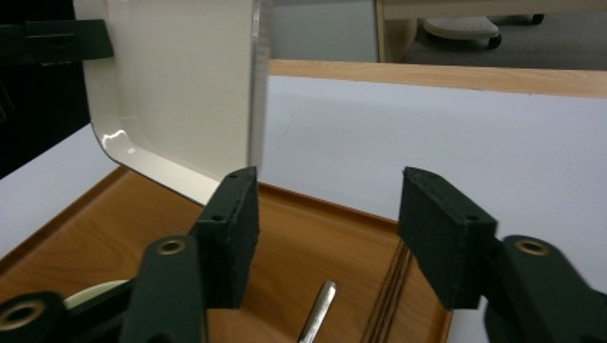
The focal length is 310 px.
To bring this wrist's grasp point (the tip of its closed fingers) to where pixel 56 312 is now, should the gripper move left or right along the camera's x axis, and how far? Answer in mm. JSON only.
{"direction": "left", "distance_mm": 52}

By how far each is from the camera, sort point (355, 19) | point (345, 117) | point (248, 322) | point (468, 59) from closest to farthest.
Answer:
1. point (248, 322)
2. point (345, 117)
3. point (355, 19)
4. point (468, 59)

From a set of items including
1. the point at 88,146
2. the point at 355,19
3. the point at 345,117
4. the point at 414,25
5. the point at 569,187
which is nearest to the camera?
the point at 569,187

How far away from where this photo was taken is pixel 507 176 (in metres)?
0.26

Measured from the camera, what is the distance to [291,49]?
1.63 meters

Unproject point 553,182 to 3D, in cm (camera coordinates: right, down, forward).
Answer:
(19.8, 0.9, 24.4)

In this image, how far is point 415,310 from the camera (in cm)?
19.5

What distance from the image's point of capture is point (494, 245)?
70 mm

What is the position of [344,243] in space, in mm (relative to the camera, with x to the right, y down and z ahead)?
(32, 56, 242)

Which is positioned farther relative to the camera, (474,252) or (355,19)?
(355,19)

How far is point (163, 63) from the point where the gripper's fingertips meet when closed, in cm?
13.9

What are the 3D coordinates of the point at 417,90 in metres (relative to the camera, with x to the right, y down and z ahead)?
(0.140, -0.099, 0.380)

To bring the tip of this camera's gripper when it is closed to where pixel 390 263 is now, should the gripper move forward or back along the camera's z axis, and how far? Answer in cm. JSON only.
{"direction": "forward", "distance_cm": 10.9}

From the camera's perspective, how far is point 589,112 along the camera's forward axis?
0.29 metres

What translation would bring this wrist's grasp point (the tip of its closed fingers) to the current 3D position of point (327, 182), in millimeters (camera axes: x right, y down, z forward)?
(14, 4, 185)

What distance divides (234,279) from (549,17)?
7.361ft

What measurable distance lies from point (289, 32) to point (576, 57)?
1299 mm

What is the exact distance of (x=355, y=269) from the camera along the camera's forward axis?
0.735 ft

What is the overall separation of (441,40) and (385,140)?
1.71 m

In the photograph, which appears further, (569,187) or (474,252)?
(569,187)

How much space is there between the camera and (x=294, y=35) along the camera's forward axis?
1.56 metres

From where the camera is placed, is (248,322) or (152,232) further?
(152,232)

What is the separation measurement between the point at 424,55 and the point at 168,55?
5.714 ft

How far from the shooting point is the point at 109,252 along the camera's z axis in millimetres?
288

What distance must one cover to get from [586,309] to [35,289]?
1.222ft

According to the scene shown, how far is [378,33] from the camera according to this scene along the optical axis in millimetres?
1369

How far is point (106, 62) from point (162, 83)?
54 millimetres
